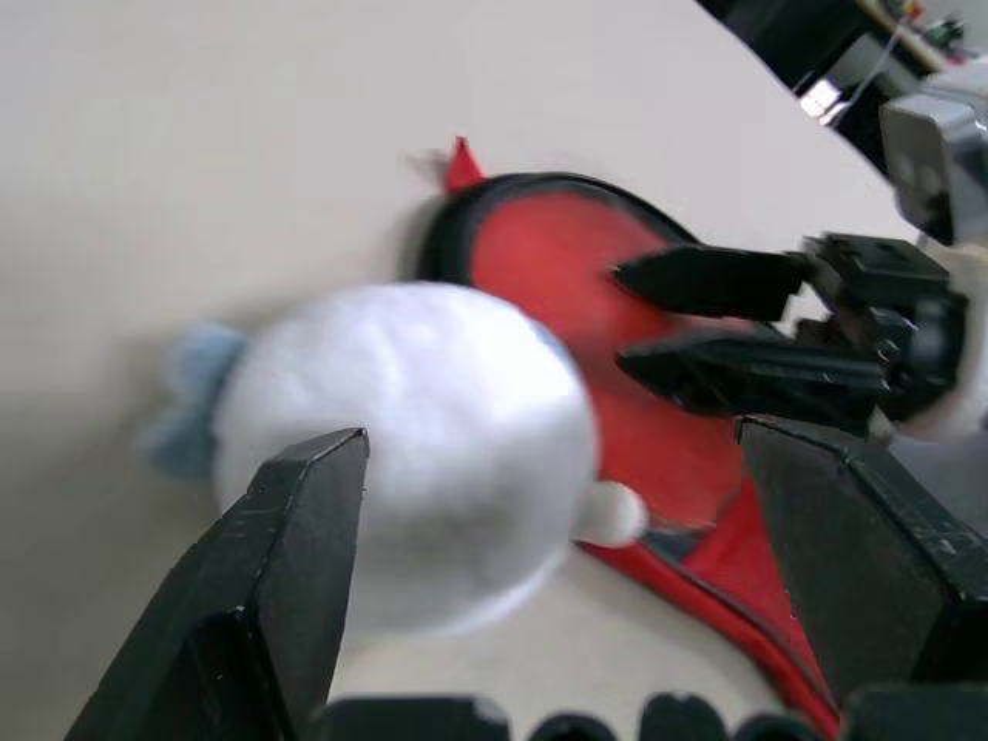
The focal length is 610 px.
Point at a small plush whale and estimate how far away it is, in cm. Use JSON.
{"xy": [468, 400], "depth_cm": 11.8}
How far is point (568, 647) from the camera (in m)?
0.160
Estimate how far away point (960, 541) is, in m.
0.065
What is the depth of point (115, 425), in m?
0.128
